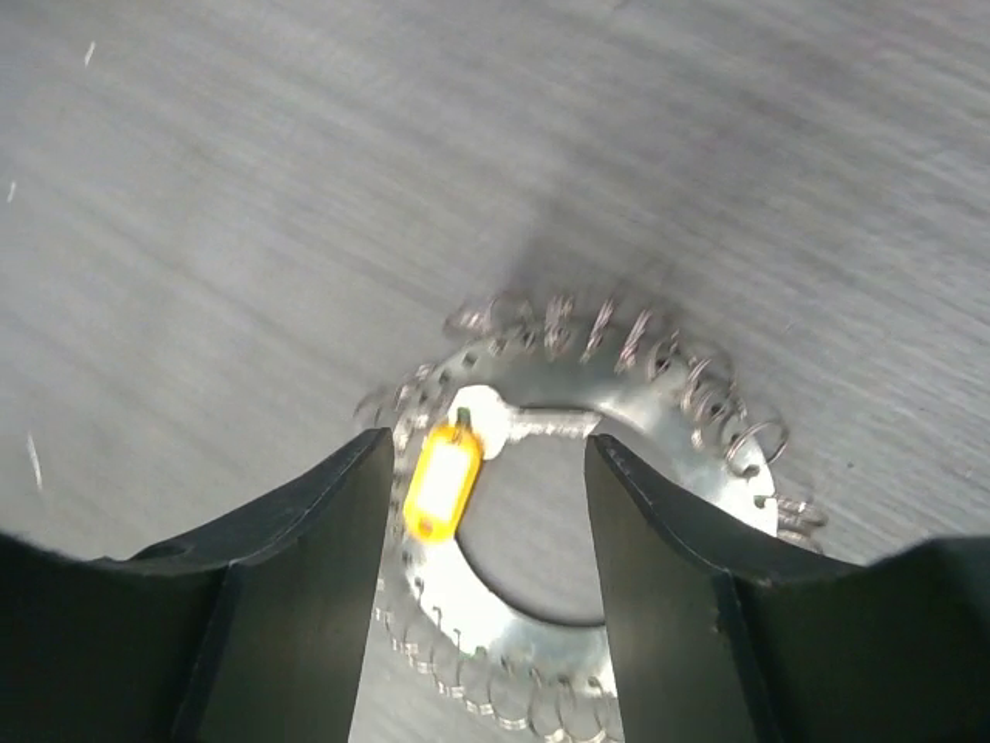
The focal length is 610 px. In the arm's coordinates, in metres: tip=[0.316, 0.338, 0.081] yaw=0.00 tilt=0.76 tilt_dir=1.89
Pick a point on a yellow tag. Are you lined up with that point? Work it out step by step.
Yellow tag: at (441, 483)
Spot straight below the gripper: (541, 394)
Gap right in the picture ≈ -0.034 m
Gap up in the picture ≈ -0.033 m
Picture right, in the arm's axes = (cos(yaw), sin(yaw)) = (cos(0.00), sin(0.00)) = (1.000, 0.000)
Picture up, in the arm's axes = (-sin(yaw), cos(yaw)) = (0.000, 1.000)
Move = gap right * picture right + gap up * picture up = -0.034 * (1.000, 0.000) + (-0.033) * (0.000, 1.000) = (-0.034, -0.033) m
New position = tip + move = (0.316, 0.338) + (-0.034, -0.033) = (0.282, 0.305) m
Length of the move = sqrt((-0.034)^2 + (-0.033)^2) = 0.047 m
Lined up (within 0.02 m)? 0.047 >= 0.02, so no
